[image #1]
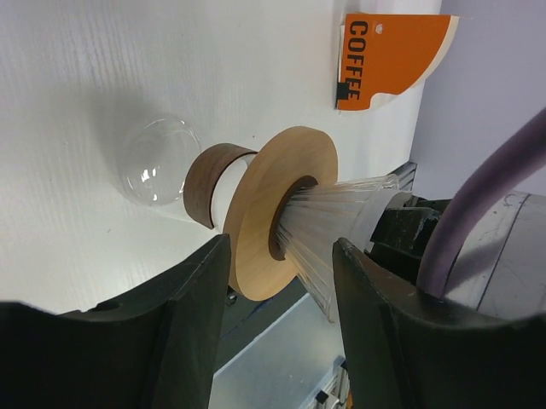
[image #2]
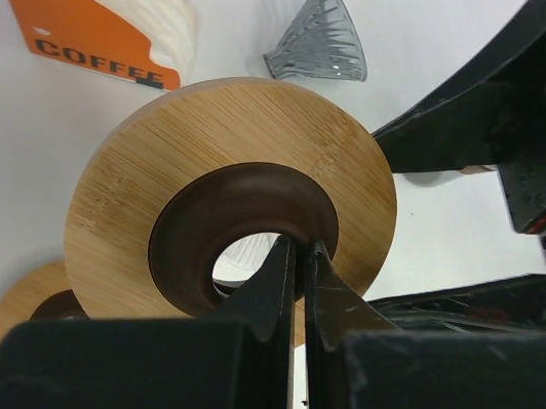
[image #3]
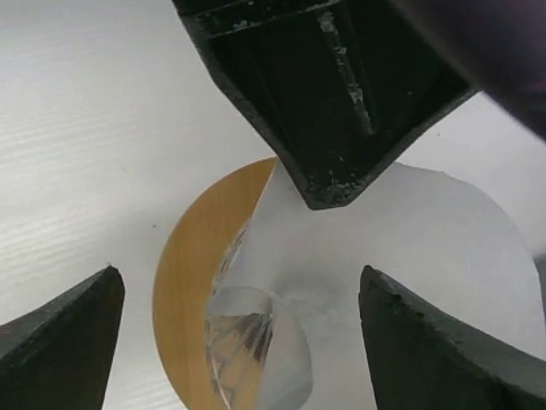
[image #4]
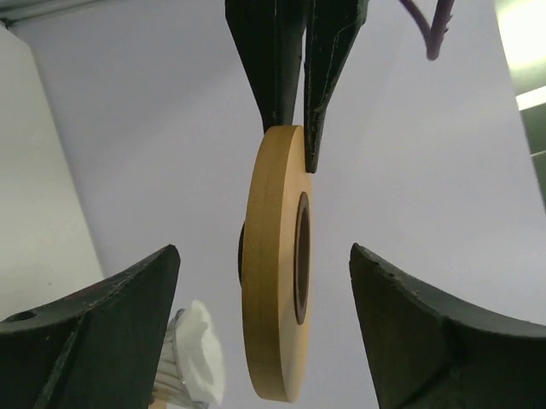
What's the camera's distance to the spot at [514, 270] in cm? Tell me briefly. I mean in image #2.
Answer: 54.0 cm from the camera.
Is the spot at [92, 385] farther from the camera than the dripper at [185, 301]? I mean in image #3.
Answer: no
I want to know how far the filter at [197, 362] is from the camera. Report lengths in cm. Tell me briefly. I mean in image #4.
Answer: Roughly 33.3 cm.
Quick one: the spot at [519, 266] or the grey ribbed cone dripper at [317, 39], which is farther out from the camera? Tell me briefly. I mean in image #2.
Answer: The spot at [519, 266].
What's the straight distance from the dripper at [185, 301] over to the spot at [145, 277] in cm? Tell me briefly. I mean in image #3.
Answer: Roughly 14.3 cm in a straight line.
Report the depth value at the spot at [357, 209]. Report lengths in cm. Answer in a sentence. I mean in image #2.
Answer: The depth is 14.9 cm.
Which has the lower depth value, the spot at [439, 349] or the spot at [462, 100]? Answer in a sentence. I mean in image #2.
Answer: The spot at [439, 349] is closer.
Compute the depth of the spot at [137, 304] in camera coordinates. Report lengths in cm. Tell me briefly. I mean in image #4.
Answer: About 9.9 cm from the camera.
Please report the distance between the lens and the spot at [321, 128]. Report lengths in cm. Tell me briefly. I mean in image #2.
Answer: Maybe 12.9 cm.
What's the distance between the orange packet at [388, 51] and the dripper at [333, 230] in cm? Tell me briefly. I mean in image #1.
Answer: Around 34.0 cm, point to point.
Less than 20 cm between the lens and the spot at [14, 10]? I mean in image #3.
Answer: no
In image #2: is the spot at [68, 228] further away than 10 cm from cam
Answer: yes
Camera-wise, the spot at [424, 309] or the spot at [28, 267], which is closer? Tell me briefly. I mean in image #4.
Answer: Closer: the spot at [424, 309]
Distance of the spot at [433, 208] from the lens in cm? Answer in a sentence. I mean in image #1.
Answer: That's 14.2 cm.
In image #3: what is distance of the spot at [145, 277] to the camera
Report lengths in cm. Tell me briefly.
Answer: Approximately 32.8 cm.
